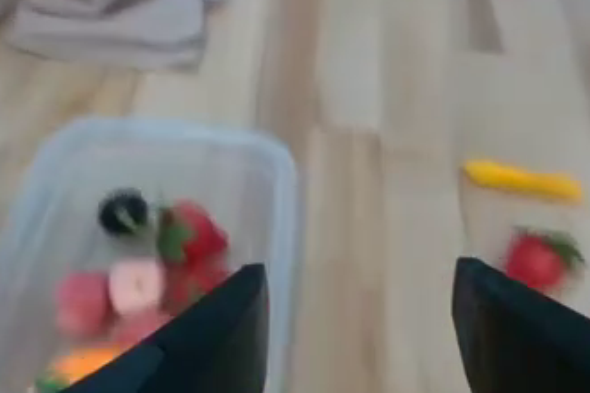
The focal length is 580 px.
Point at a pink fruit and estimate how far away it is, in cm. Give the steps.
Pixel: (81, 290)
Edges: (81, 272), (85, 336)
Size in pixels = sqrt((85 - 81)^2 + (336 - 272)^2) = 64 px
Actual size: about 2.9 cm
Distance = focal length * actual size / size in pixels = 580 * 2.9 / 64 = 26.3 cm
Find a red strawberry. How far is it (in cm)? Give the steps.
Pixel: (542, 258)
Edges: (510, 243), (573, 272)
Size in pixels = sqrt((573 - 510)^2 + (272 - 243)^2) = 69 px
Actual size: about 3.4 cm
Distance = focal length * actual size / size in pixels = 580 * 3.4 / 69 = 28.6 cm
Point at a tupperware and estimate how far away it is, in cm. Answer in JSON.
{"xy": [224, 168], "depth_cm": 33.8}
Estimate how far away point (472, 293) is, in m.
0.093
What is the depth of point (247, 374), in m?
0.084
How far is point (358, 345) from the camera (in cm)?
28.2
